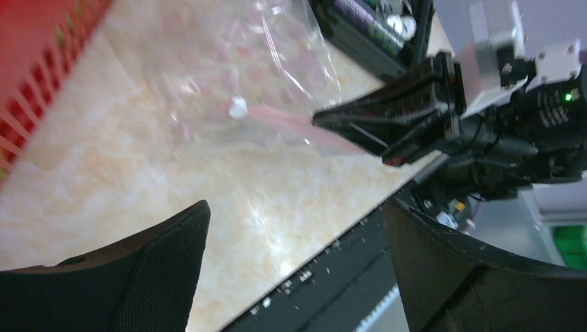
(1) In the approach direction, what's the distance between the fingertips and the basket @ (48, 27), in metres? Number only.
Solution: 0.104
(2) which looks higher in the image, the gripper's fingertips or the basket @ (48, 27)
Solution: the basket @ (48, 27)
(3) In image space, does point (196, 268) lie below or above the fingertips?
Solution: below
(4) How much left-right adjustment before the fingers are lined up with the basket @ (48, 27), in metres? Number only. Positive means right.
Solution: -0.157
